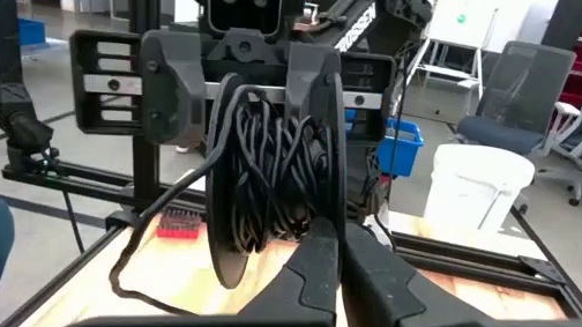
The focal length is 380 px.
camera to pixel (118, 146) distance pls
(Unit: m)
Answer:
Approximately 2.61 m.
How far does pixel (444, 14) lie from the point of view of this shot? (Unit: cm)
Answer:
Approximately 411 cm.
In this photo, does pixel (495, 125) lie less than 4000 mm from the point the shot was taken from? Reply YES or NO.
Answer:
YES.
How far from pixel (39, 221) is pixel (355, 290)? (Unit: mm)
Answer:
Approximately 2106 mm.
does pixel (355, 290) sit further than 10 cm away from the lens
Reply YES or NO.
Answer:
NO.
